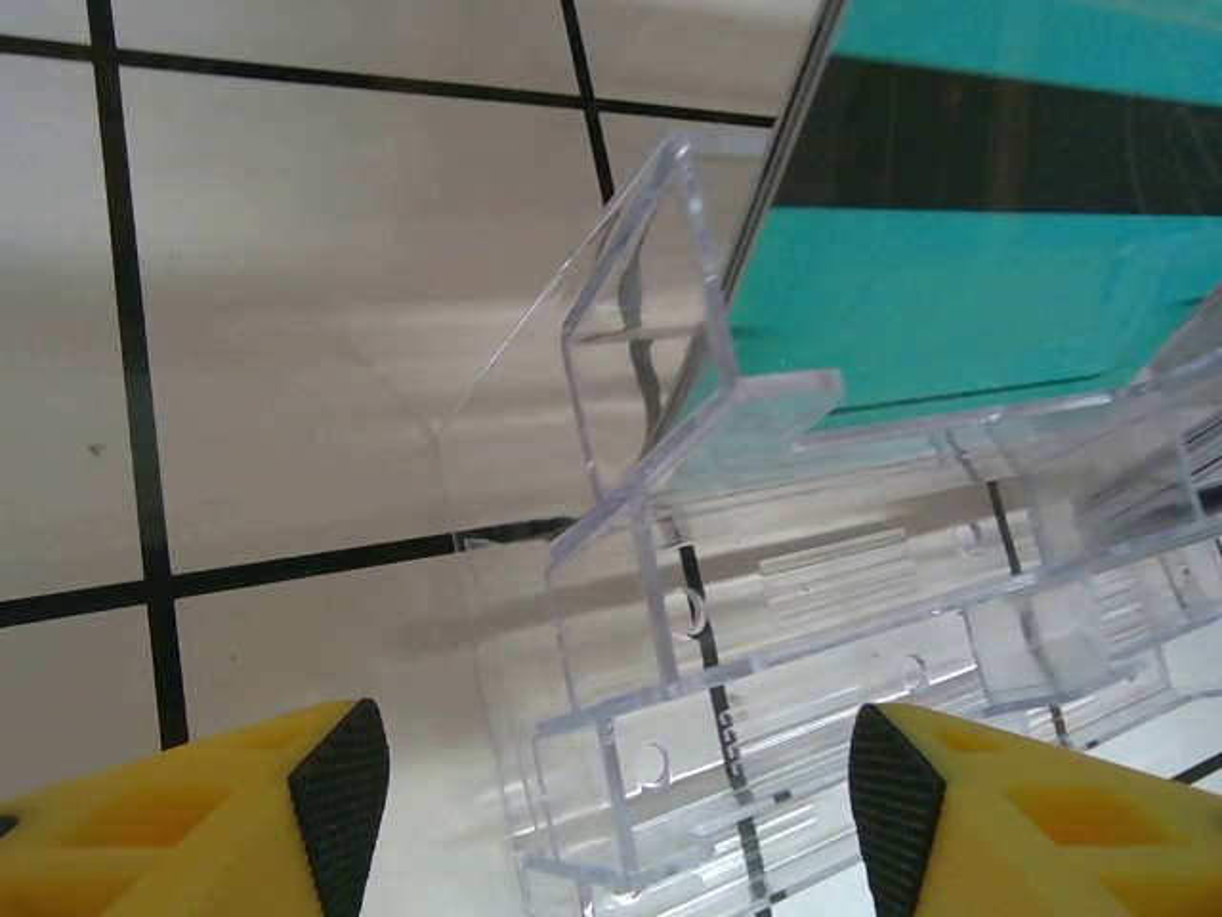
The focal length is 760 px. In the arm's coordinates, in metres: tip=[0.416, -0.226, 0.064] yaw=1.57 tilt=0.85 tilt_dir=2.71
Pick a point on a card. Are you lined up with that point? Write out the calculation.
Card: at (955, 287)
Spot straight below the gripper: (493, 720)
Offset right in the picture ~ 0.022 m
Offset up in the picture ~ 0.047 m
Picture right, in the arm's axes = (cos(yaw), sin(yaw)) = (cos(1.57), sin(1.57)) = (0.001, 1.000)
Picture up, in the arm's axes = (-sin(yaw), cos(yaw)) = (-1.000, 0.001)
Move = offset right * picture right + offset up * picture up = 0.022 * (0.001, 1.000) + 0.047 * (-1.000, 0.001) = (-0.047, 0.022) m
New position = tip + move = (0.416, -0.226) + (-0.047, 0.022) = (0.369, -0.204) m
Length of the move = sqrt((-0.047)**2 + 0.022**2) = 0.052 m
Lined up (within 0.02 m)? 0.052 >= 0.02, so no
